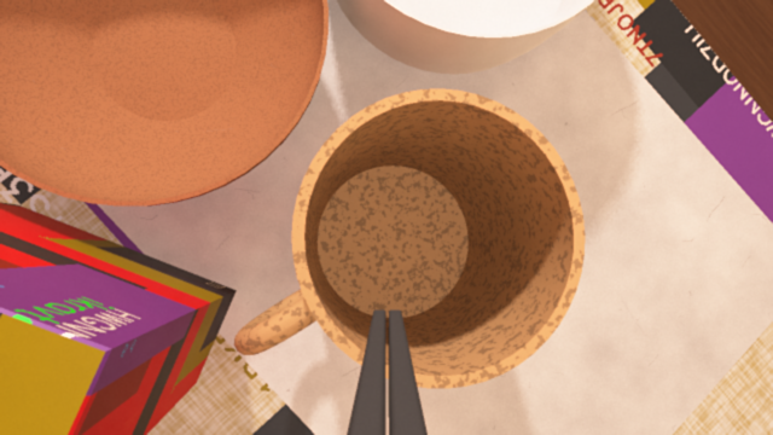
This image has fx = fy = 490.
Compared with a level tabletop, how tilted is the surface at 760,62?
about 90 deg
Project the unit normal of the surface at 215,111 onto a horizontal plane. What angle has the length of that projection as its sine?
about 24 deg
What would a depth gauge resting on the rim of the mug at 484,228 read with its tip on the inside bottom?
about 0.119 metres
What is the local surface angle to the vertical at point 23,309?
about 1 deg
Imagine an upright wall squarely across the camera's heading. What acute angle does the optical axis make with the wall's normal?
about 82 deg
